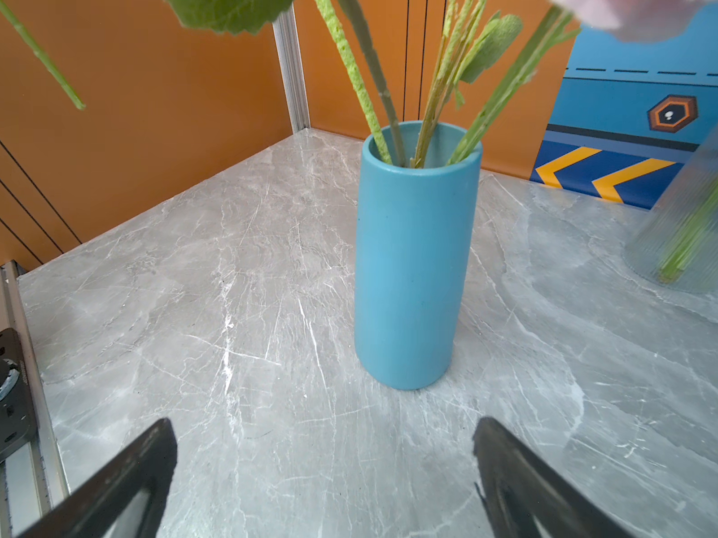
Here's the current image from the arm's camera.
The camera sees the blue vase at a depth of 6.8 inches.
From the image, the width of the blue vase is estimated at 3.0 inches.
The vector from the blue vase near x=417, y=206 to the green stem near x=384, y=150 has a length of 2.0 inches.
